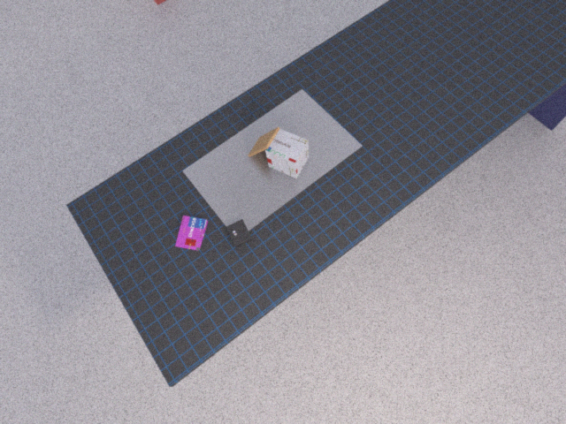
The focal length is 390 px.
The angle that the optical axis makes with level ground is 67 degrees.
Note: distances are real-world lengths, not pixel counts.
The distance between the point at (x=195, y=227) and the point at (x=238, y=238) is 5.0 in.
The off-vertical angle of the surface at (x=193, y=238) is 81 degrees.
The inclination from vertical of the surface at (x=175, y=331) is 90 degrees.
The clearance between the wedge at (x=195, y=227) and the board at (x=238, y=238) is 2.3 in.
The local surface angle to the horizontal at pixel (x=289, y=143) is 0 degrees.
